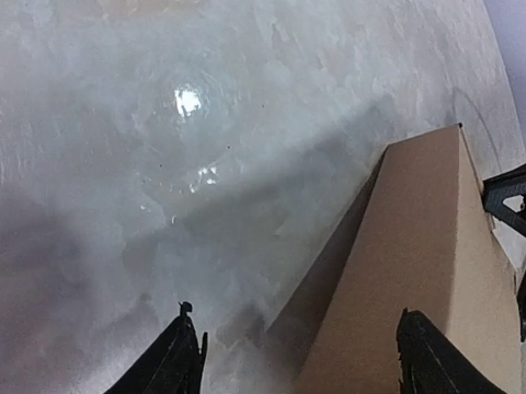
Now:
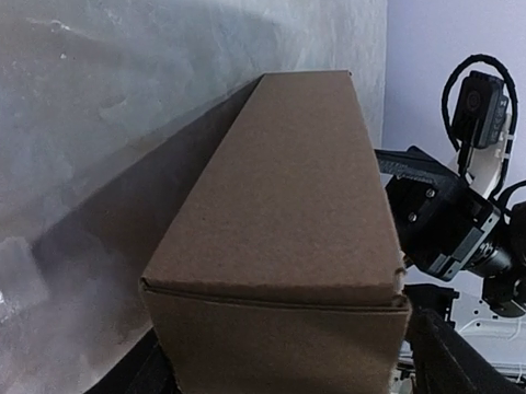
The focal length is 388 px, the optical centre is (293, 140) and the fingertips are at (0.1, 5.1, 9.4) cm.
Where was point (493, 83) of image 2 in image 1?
out of view
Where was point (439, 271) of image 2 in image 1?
out of view
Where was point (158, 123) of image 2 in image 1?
[320, 218]
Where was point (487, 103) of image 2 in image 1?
out of view
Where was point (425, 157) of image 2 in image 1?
out of view
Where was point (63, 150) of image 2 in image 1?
[257, 270]
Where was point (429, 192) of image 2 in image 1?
out of view
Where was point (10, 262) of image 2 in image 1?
[240, 355]
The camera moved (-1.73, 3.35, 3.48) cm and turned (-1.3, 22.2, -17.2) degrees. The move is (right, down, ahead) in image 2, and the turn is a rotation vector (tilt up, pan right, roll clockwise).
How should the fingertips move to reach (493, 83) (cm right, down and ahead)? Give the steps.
Same point in image 1: out of view, so can't triangulate
Estimated depth ≈ 24.3 cm
Right of the camera ≈ 13.9 cm
Down from the camera ≈ -4.0 cm
Offset = (right, down, depth) - fingertips = (13.9, -4.0, 24.3) - (0.1, 5.1, 9.4) = (13.8, -9.1, 14.9) cm
Between the fingers? no
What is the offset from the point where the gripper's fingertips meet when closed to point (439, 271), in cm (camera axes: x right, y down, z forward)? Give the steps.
Same point in image 1: out of view, so can't triangulate
Estimated depth ≈ 24.4 cm
Right of the camera ≈ 10.1 cm
Down from the camera ≈ 9.0 cm
Offset = (right, down, depth) - fingertips = (10.1, 9.0, 24.4) - (0.1, 5.1, 9.4) = (10.0, 3.9, 15.0) cm
Between the fingers? no
